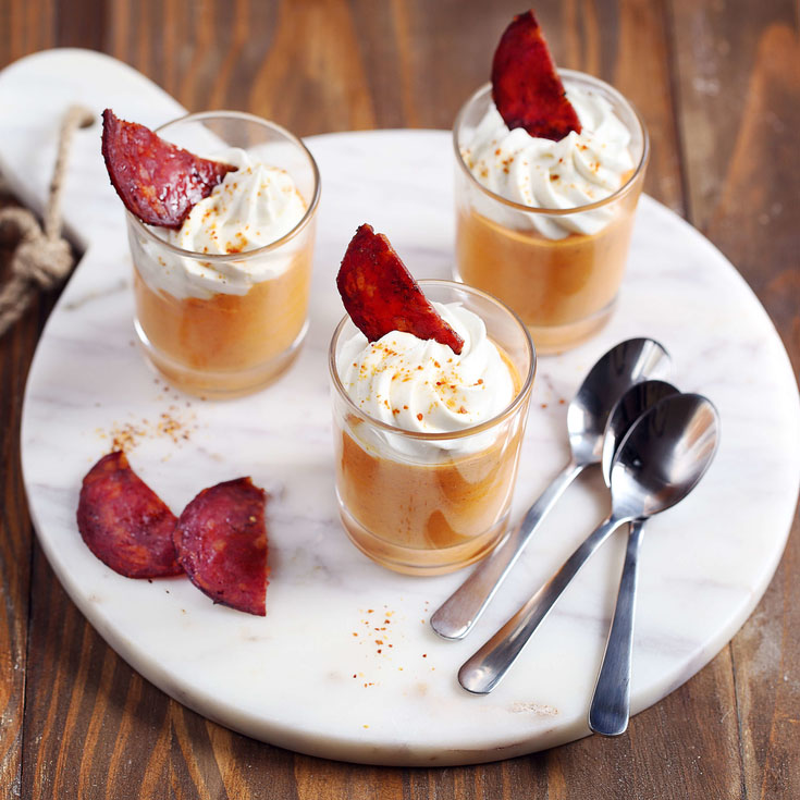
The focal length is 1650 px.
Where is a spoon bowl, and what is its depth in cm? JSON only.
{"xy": [664, 455], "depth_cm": 49.8}
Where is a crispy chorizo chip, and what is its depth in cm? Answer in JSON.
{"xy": [226, 544], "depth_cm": 48.4}
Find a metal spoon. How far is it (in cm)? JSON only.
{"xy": [622, 623], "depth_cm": 47.0}
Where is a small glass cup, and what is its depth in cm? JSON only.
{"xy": [431, 469], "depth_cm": 44.6}
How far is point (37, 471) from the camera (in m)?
0.504
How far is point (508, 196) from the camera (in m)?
0.503
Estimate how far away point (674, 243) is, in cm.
56.9
